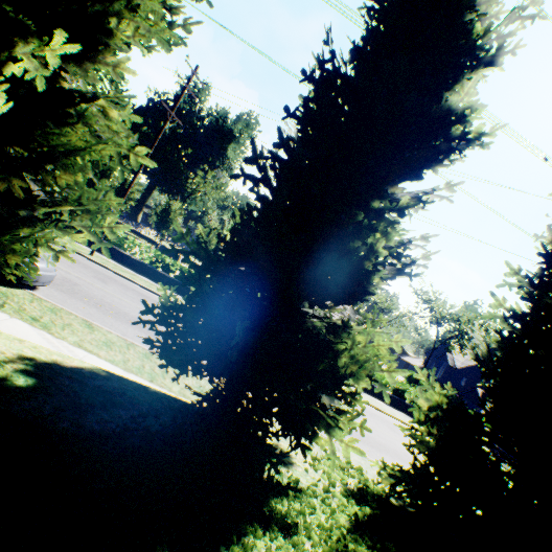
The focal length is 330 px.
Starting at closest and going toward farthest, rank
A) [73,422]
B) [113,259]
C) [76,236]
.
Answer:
[73,422]
[76,236]
[113,259]

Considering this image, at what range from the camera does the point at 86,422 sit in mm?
3877

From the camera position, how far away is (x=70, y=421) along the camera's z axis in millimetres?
3776

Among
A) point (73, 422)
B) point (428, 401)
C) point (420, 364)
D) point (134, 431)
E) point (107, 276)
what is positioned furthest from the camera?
point (420, 364)

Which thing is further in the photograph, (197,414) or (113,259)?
(113,259)

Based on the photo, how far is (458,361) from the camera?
6331cm

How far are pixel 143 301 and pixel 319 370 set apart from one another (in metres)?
2.64

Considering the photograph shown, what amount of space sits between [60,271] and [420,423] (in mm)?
13524

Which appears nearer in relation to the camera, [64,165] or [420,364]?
[64,165]

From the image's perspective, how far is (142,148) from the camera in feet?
19.1

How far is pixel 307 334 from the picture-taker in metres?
5.40

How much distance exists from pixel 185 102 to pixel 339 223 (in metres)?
84.4

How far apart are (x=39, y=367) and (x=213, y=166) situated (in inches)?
3048

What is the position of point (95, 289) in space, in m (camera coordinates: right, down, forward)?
(-7.08, 0.53, 13.42)

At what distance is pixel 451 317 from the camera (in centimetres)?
5706

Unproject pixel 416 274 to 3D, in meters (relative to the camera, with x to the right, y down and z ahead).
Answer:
(2.12, -0.02, 4.97)

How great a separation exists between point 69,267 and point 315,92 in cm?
1381

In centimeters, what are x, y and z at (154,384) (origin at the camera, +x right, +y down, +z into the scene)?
(-287, 257, 794)

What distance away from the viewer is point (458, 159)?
5.83 meters

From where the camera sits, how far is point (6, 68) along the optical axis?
163 inches

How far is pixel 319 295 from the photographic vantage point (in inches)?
198

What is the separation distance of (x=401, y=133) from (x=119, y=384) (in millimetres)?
5407
